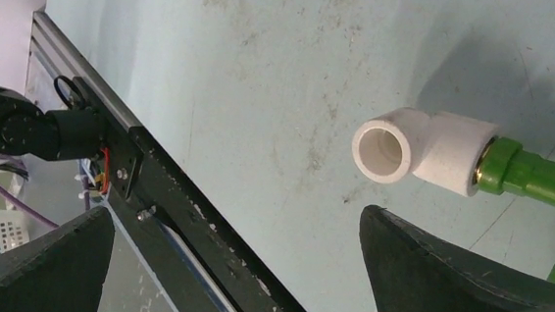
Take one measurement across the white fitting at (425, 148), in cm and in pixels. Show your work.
Actual span: about 5.9 cm
Edge pixels: (353, 138), (480, 157)
Apparent span = sqrt((480 - 353)^2 + (157 - 138)^2) = 128 px
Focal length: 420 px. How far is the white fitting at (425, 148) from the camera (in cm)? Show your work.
Depth = focal length * actual span / apparent span = 420 * 5.9 / 128 = 19.4 cm
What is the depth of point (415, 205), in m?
0.251
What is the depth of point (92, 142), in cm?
51.5
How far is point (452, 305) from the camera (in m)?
0.084
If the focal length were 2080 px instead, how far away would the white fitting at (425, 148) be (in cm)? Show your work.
Depth = focal length * actual span / apparent span = 2080 * 5.9 / 128 = 95.9 cm
